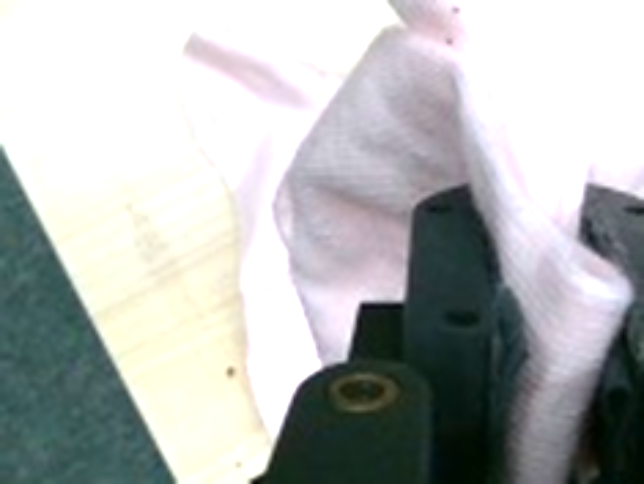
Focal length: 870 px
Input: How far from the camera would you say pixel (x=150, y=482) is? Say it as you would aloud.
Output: thirty-eight inches
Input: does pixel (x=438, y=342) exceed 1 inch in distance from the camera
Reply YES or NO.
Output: YES
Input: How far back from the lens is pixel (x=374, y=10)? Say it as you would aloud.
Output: twelve inches
